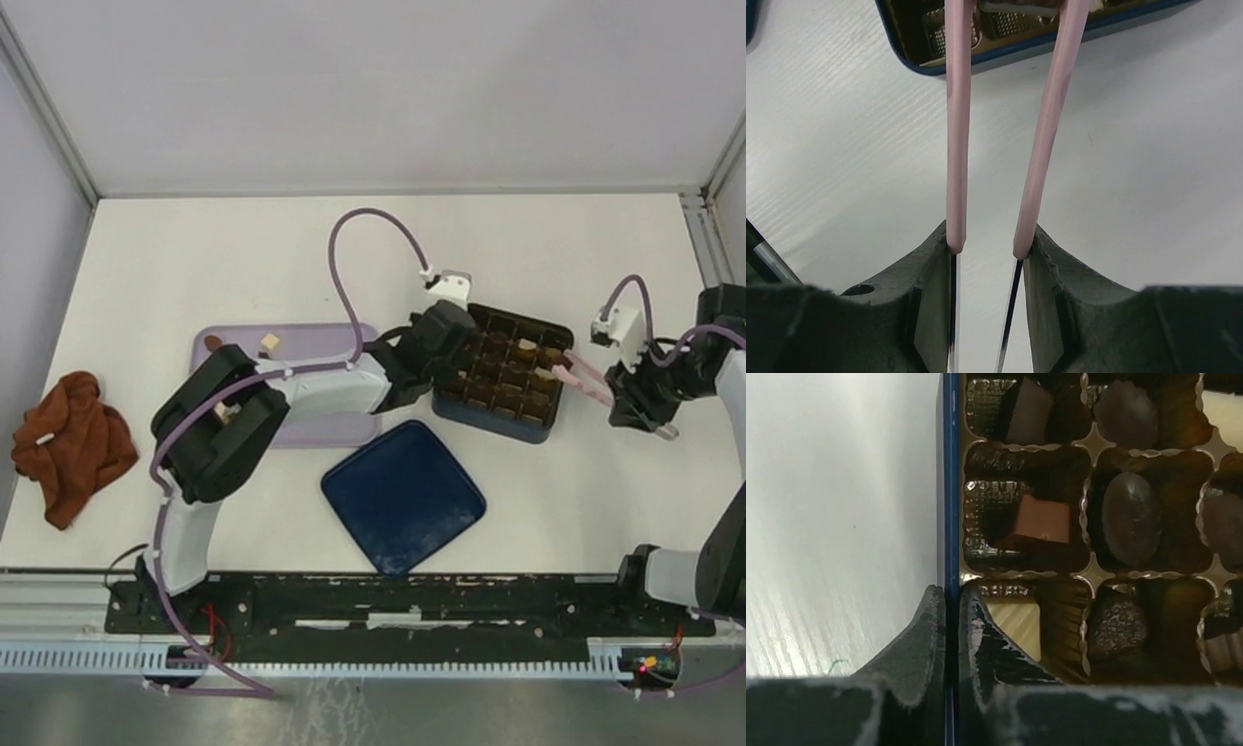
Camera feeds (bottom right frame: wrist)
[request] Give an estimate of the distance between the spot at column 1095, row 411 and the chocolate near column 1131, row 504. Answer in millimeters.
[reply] 37 millimetres
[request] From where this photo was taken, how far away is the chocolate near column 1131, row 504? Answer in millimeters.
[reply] 168 millimetres
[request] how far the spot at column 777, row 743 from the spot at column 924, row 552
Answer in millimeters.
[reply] 156 millimetres
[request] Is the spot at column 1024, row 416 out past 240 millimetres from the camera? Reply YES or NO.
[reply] NO
